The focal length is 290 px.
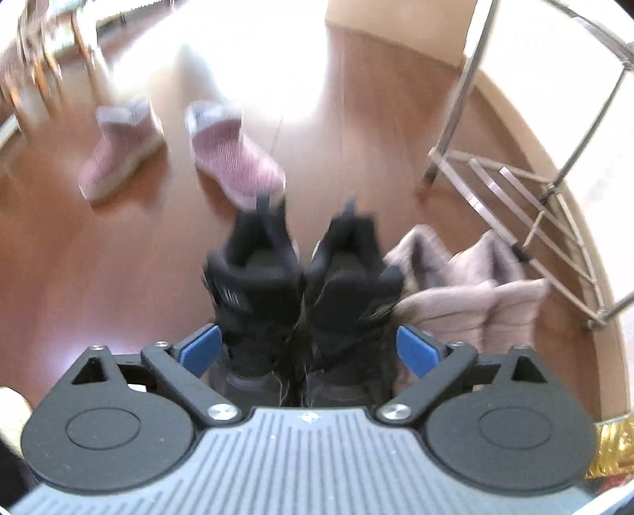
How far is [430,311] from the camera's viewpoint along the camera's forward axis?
0.288 m

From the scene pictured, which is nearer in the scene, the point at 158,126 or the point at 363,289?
the point at 363,289

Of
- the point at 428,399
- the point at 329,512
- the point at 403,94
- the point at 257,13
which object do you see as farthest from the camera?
the point at 257,13

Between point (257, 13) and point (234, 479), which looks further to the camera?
point (257, 13)

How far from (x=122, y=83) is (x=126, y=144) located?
0.615 metres

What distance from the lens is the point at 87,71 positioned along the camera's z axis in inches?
38.72

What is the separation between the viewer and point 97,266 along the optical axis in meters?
0.432

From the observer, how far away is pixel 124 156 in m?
0.524

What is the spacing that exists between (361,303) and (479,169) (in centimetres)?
52.6

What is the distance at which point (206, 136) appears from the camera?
44.9cm

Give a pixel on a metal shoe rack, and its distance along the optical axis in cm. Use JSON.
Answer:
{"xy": [523, 198], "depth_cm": 56.3}

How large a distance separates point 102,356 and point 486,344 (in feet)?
1.256

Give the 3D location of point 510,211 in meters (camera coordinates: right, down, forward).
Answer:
(0.439, -0.098, 0.539)

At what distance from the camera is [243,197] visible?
48.2 centimetres

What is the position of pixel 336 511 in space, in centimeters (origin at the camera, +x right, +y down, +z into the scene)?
(0.4, 3.7, 3.2)

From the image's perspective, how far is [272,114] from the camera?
677 millimetres

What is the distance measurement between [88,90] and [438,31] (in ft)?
4.978

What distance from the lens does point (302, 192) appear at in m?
0.536
